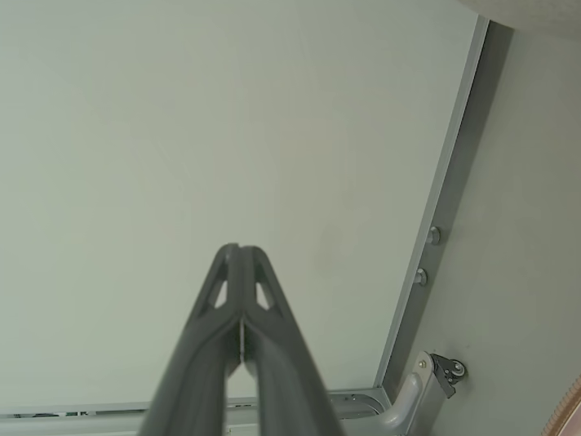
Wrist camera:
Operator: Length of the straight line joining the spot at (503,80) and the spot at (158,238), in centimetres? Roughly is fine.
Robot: It comes to 61cm.
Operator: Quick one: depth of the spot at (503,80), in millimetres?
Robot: Around 684mm.
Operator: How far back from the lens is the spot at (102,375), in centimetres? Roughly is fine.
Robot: About 78cm.
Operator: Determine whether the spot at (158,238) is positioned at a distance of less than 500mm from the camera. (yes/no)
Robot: no
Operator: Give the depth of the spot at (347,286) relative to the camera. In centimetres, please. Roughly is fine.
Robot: It's 81cm away.
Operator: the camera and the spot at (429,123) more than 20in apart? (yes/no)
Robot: yes
